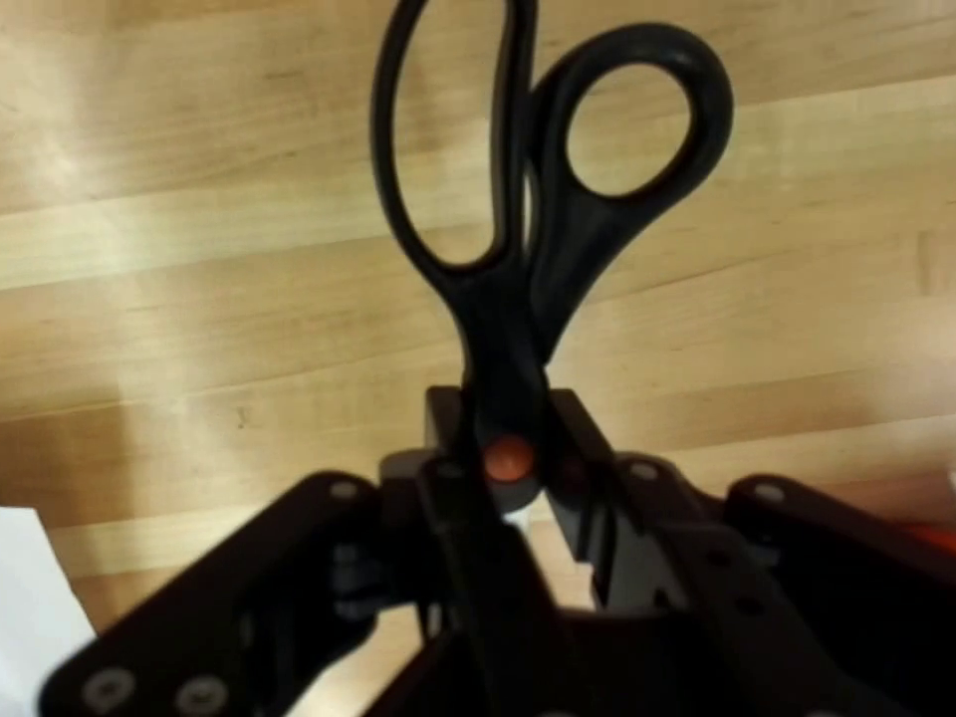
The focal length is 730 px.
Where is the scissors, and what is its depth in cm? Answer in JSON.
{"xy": [513, 295], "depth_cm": 15.1}
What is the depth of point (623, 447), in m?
0.303
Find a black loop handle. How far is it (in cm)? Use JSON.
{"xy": [588, 222], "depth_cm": 15.0}
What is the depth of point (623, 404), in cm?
29.5
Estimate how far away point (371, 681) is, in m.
0.358
